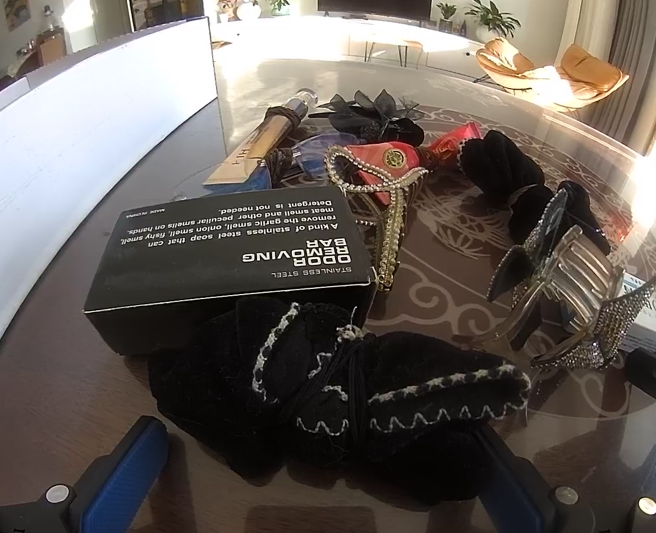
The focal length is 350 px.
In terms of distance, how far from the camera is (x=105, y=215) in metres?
0.190

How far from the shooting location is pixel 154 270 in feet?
0.353

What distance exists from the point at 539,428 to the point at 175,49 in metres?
0.354

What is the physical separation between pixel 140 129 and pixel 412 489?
279mm

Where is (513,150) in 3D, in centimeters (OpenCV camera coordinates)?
(11.2, -7.5, 18.3)

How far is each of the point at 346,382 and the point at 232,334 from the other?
0.034m

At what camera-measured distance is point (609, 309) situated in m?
0.080

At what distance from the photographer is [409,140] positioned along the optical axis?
0.753 ft

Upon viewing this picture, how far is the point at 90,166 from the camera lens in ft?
0.594

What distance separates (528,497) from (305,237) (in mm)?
104

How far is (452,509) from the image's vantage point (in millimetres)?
88

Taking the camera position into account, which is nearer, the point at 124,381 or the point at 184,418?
the point at 184,418

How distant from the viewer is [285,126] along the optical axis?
23.8 cm

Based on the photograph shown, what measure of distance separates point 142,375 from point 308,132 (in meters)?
0.217

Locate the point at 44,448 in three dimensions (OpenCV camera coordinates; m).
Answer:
(-0.113, 0.067, 0.089)

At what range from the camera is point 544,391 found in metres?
0.122

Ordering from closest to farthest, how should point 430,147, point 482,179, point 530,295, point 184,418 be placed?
point 184,418 < point 530,295 < point 482,179 < point 430,147

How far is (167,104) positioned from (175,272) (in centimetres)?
22.0

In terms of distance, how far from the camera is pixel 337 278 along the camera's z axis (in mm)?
108

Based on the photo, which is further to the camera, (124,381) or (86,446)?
(124,381)

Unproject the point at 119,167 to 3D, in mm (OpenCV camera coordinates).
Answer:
(-146, -77, 211)

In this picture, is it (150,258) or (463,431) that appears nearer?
(463,431)

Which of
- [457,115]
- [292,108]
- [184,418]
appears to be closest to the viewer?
[184,418]
